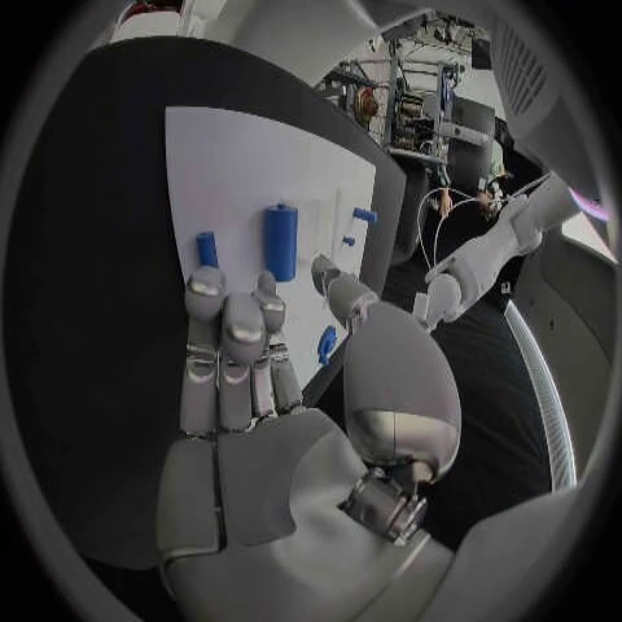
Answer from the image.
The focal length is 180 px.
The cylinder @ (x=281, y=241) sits 15.9 cm from the camera.
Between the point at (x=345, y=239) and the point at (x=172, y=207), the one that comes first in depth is the point at (x=172, y=207).
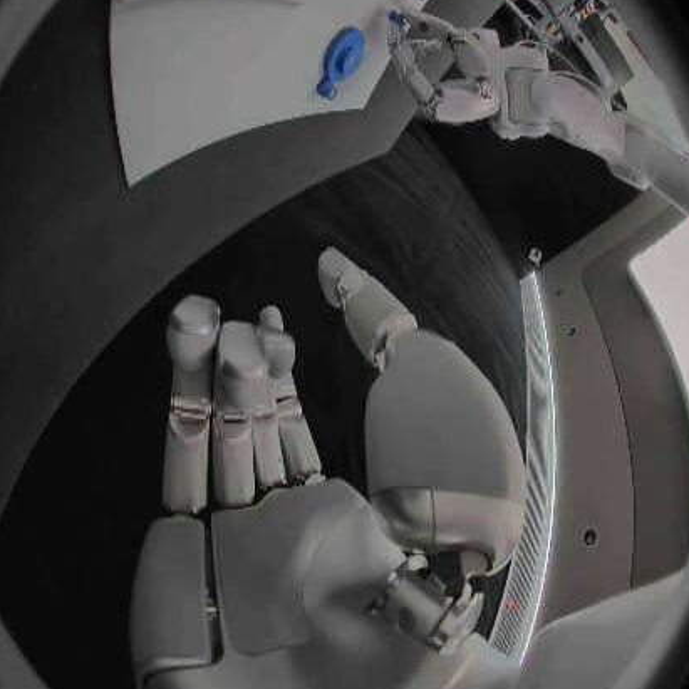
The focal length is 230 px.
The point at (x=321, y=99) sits 23.9 cm from the camera.
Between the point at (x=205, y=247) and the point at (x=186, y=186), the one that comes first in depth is the point at (x=186, y=186).
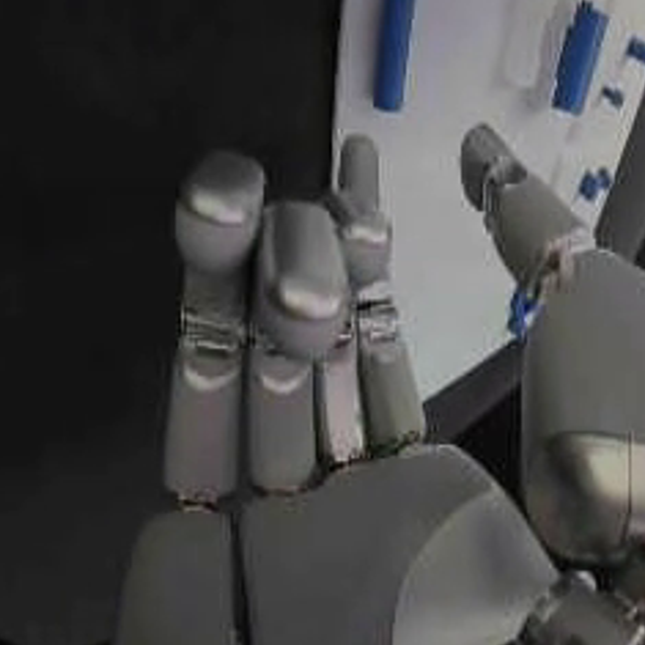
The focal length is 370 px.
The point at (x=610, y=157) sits 30.4 cm from the camera.
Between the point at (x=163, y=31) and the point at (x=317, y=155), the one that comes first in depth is the point at (x=163, y=31).
